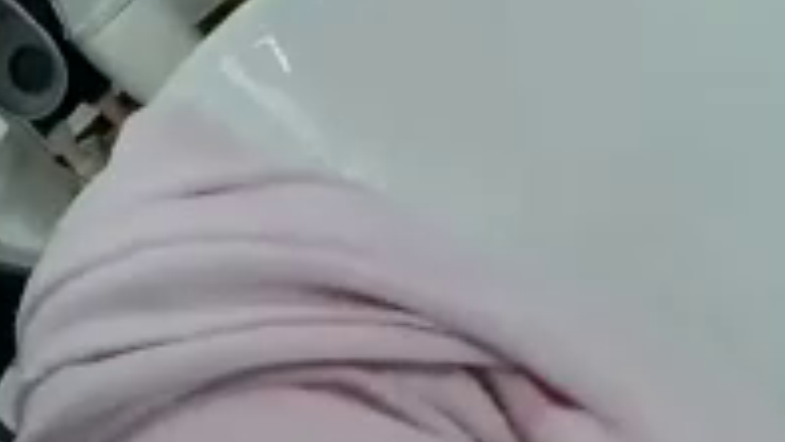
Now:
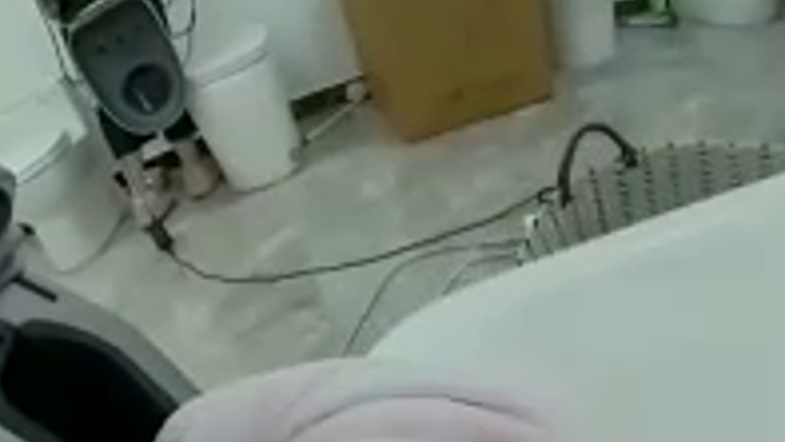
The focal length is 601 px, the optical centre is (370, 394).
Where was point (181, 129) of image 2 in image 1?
[89, 91]
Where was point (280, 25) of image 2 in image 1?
out of view
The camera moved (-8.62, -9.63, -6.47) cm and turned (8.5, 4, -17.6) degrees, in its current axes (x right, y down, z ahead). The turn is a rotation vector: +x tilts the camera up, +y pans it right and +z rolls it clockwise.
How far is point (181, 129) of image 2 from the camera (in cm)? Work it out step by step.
Same point in image 1: (89, 91)
Lens distortion: too large to triangulate
Depth ≈ 215.9 cm
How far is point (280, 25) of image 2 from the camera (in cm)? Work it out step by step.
Same point in image 1: out of view, so can't triangulate
Depth ≈ 235.4 cm
